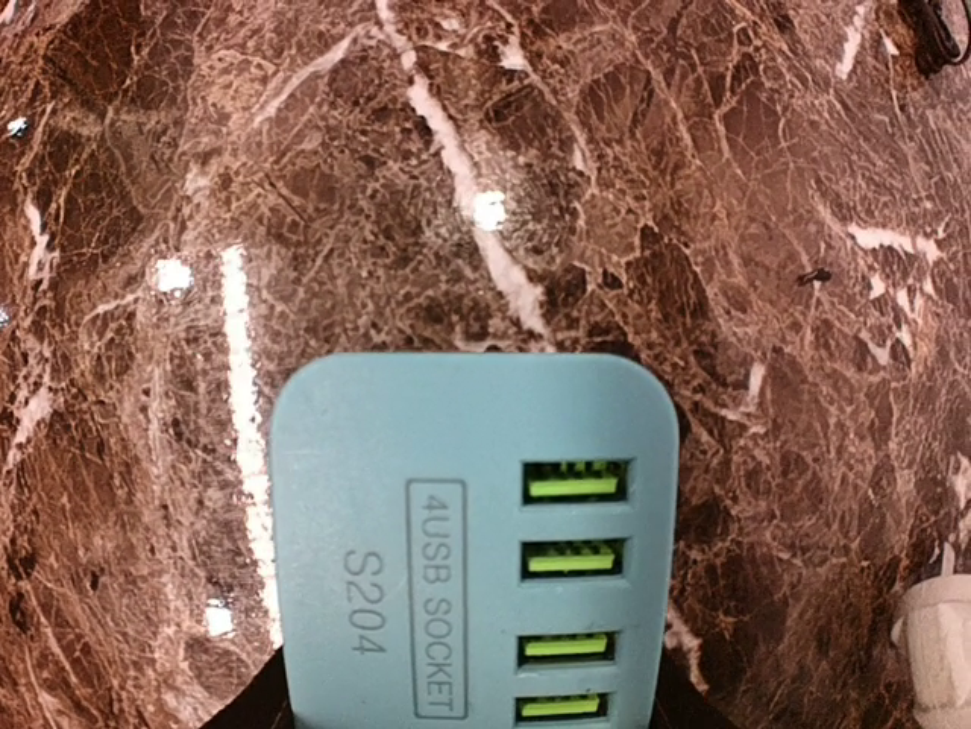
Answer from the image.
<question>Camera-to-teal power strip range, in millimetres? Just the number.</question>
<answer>61</answer>
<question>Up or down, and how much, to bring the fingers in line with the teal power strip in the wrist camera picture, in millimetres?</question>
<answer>46 up</answer>
